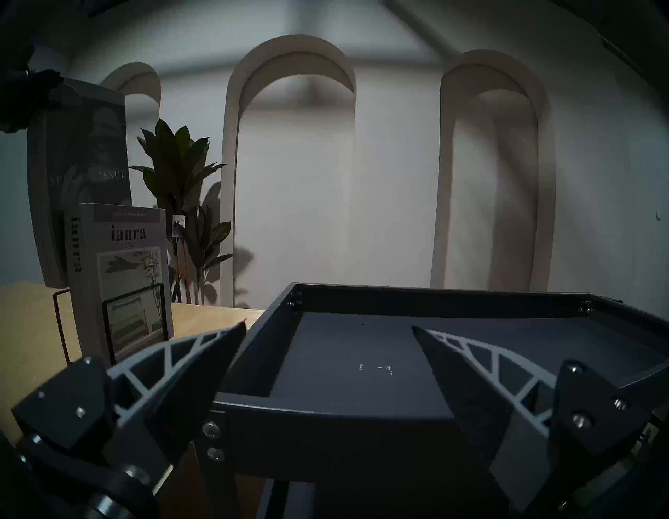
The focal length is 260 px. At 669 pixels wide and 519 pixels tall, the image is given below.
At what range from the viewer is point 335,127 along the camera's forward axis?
1.61 meters

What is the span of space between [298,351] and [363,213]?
123.2 centimetres

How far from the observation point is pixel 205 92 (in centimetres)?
144.7

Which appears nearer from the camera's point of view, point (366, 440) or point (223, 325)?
point (366, 440)

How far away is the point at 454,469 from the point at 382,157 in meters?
1.50

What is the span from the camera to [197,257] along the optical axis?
56.94 inches

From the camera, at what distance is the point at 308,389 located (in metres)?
0.25

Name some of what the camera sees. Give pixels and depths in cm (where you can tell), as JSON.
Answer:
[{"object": "black cart", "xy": [327, 409], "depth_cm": 14.3}, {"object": "black rack", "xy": [60, 326]}]

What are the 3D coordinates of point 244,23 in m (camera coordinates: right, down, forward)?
(-0.561, -1.537, 1.386)

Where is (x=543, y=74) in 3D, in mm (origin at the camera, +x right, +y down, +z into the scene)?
(1431, -1247, 1310)

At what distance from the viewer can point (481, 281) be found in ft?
5.42

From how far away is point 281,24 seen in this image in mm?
1377

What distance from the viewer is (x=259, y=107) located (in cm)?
162.9

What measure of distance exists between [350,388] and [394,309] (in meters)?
0.25

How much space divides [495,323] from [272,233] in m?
1.49

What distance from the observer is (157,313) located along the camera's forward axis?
385mm

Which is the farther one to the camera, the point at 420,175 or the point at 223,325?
the point at 420,175

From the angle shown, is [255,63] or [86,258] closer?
[86,258]
